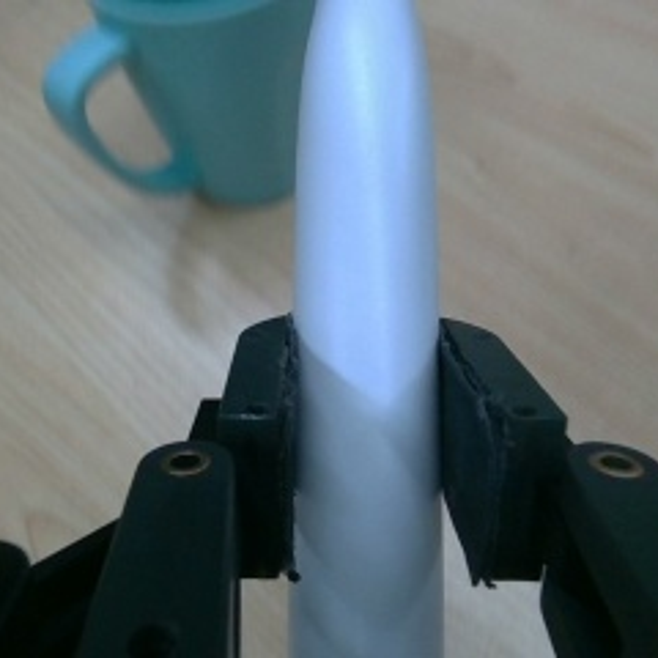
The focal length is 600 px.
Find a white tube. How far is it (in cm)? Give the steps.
Pixel: (366, 593)
Opposite edges: (297, 329), (437, 329)
Size in the image = 437 - 297 = 140 px
True size ≈ 2.3 cm
Depth = focal length × true size / size in the image = 600 × 2.3 / 140 = 9.9 cm
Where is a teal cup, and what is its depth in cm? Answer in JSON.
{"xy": [209, 53], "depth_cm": 18.1}
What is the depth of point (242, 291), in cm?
24.4
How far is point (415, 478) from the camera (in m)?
0.093
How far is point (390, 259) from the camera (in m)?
0.096
